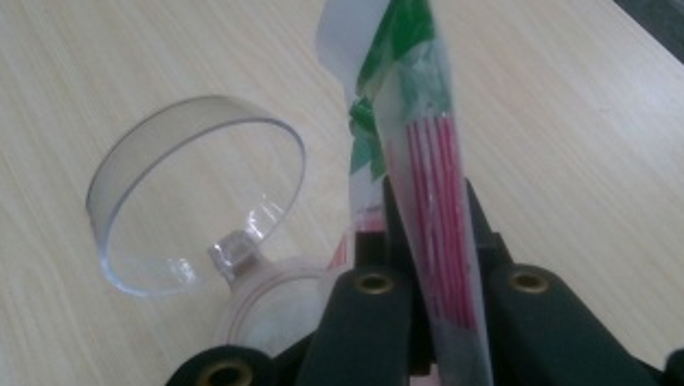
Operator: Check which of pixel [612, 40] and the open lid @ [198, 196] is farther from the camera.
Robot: Pixel [612, 40] is deeper.
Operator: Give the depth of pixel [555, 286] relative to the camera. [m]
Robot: 0.071 meters from the camera.
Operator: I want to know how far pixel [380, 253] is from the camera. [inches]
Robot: Somewhere near 3.5 inches.
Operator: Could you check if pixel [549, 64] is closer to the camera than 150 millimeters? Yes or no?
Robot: no
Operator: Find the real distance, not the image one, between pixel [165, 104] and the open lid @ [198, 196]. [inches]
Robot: Somewhere around 6.3 inches.
